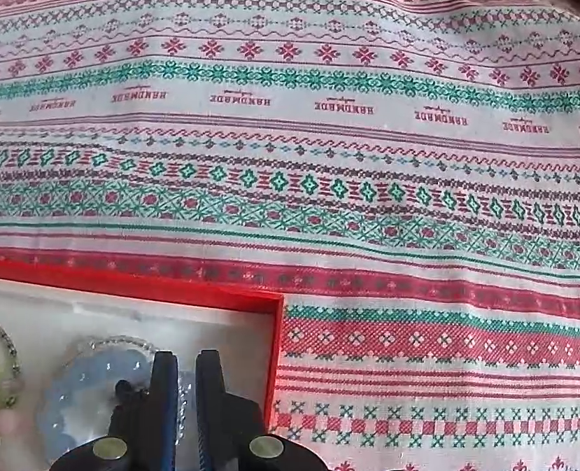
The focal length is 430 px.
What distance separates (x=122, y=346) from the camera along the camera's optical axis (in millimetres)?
153

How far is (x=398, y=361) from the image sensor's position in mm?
196

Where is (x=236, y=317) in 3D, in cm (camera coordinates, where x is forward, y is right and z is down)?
(16.4, -2.0, 3.2)

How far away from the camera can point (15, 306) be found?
160 mm

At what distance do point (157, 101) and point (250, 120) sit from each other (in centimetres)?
6.5

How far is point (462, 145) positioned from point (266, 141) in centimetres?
13.7

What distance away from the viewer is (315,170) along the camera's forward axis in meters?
0.263

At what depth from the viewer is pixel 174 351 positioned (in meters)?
0.157

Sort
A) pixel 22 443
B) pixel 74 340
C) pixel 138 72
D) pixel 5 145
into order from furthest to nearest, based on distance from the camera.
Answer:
1. pixel 138 72
2. pixel 5 145
3. pixel 74 340
4. pixel 22 443

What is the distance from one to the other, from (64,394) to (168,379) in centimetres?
7.2

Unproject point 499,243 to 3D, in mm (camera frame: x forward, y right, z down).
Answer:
(242, 129, 3)

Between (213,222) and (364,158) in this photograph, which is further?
(364,158)

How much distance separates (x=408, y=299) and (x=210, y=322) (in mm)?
101

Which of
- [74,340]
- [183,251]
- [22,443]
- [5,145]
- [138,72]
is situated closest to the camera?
[22,443]

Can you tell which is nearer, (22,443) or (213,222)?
(22,443)

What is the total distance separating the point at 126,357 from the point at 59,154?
0.502 feet

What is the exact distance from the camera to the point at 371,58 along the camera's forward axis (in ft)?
0.992

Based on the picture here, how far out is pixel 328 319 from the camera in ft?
0.681

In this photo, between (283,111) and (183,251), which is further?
(283,111)

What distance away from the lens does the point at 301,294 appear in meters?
0.210

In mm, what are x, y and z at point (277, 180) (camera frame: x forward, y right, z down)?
(255, -7, -33)

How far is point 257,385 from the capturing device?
0.491ft

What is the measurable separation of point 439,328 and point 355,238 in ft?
0.213
